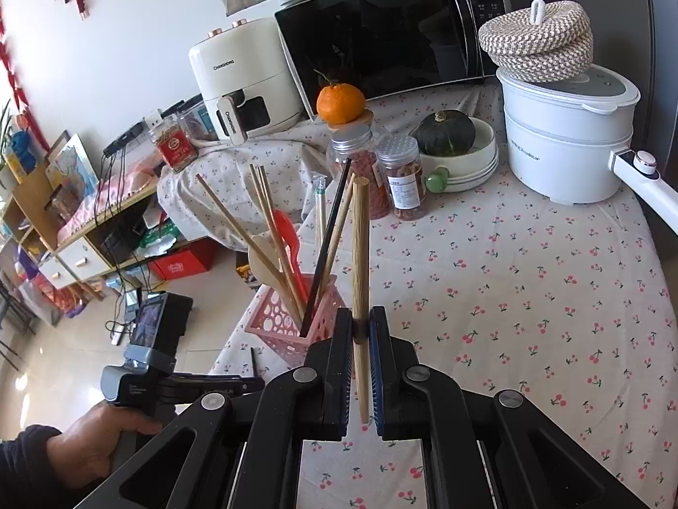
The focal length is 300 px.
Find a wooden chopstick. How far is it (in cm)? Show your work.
Location: (261, 190)
Edge pixels: (260, 180), (301, 325)
Span in the image = sqrt((301 - 260)^2 + (325 - 180)^2) = 151 px
Physical span: about 15.4 cm
Distance from the camera = focal length * physical span / span in the image = 300 * 15.4 / 151 = 30.6 cm
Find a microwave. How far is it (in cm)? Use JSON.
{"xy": [396, 31], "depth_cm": 46.3}
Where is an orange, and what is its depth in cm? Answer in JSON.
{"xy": [339, 103], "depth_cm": 44.8}
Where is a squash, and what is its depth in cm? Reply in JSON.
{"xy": [445, 134], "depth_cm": 43.1}
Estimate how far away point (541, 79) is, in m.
0.290
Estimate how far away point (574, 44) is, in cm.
23.6
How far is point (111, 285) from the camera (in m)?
1.009
